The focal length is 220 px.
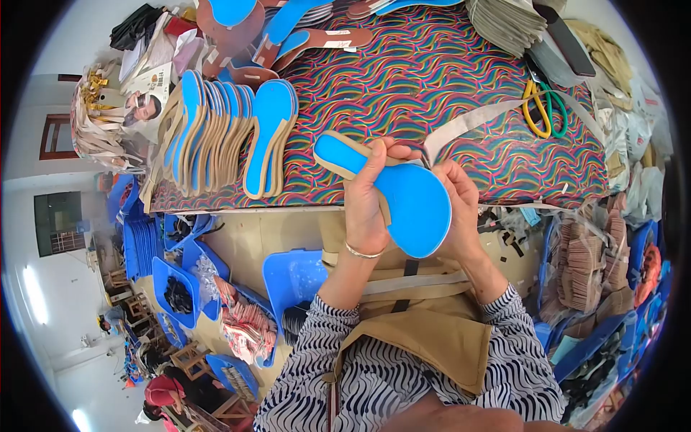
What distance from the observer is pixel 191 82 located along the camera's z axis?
253 millimetres

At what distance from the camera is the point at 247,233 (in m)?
1.33

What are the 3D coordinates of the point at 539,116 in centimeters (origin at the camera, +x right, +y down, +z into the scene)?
(33.4, -16.5, 23.6)

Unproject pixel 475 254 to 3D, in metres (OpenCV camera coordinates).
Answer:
(0.173, 0.054, 0.249)

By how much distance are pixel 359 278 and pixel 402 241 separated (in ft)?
0.36

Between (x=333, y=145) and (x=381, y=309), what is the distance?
29.7cm

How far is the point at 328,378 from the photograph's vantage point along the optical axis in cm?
20.7

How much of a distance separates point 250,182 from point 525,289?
126.1 centimetres

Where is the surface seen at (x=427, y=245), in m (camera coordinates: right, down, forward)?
(0.081, 0.031, 0.203)

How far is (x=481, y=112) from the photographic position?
26.9 cm

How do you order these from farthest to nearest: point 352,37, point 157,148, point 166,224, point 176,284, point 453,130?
point 176,284, point 166,224, point 157,148, point 352,37, point 453,130

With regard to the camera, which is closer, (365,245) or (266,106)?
(365,245)

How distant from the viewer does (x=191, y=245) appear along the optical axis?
4.301ft

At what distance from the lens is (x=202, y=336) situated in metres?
1.73

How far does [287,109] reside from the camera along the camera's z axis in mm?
342

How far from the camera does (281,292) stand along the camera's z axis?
3.775ft

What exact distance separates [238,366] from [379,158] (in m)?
2.10

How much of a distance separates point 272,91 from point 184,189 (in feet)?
0.80

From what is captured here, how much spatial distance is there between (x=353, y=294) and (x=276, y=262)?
0.90 m

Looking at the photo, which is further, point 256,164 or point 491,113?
point 256,164

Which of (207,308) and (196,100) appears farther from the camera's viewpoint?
(207,308)

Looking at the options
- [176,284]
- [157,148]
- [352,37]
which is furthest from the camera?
[176,284]

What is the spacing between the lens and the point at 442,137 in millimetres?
284
